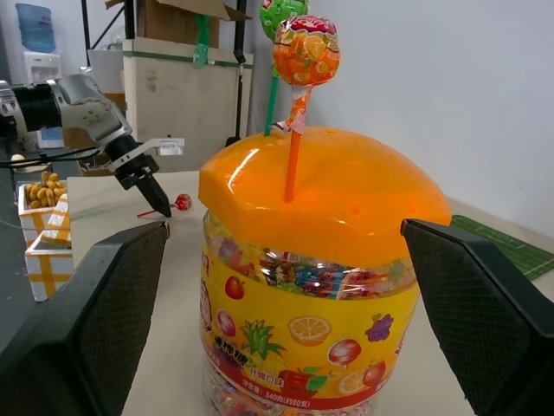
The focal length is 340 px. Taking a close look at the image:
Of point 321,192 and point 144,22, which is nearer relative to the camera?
point 321,192

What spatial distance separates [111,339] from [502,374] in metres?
0.073

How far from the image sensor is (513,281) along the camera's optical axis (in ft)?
0.210

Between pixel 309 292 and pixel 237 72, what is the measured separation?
1176 millimetres

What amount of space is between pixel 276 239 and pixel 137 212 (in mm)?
483

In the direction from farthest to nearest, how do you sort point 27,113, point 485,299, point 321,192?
point 27,113 → point 321,192 → point 485,299

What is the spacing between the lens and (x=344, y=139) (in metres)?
0.191

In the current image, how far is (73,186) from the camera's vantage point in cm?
66.8

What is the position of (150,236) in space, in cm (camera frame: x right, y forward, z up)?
(-3.2, 9.0, -0.8)

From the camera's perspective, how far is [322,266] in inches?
6.22

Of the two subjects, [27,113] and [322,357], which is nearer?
[322,357]

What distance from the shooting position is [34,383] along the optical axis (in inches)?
2.13

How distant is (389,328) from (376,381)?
0.042 metres

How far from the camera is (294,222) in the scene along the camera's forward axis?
152 mm

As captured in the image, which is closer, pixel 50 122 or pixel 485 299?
pixel 485 299

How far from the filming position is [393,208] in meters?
0.154

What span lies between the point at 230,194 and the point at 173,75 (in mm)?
1096

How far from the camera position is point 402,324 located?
0.605 feet

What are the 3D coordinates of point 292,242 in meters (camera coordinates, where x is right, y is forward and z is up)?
(0.009, 0.155, -0.016)

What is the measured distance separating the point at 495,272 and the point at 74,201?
668mm

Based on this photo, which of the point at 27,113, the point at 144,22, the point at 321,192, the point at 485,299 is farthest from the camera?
the point at 144,22

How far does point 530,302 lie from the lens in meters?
0.060

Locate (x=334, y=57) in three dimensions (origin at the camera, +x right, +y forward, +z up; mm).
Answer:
(23, 126, 55)
